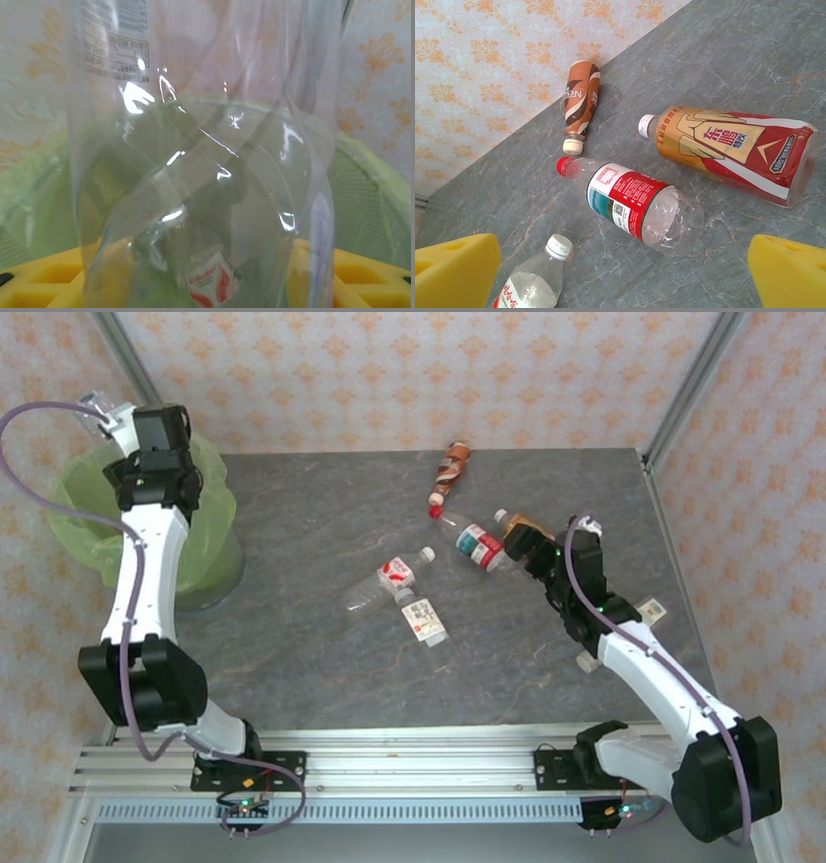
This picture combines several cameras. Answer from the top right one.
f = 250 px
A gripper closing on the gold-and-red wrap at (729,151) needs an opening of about 0.067 m.
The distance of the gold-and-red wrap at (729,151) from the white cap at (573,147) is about 0.259 m.
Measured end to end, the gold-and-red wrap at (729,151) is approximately 0.137 m.
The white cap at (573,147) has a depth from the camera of 0.410 m.
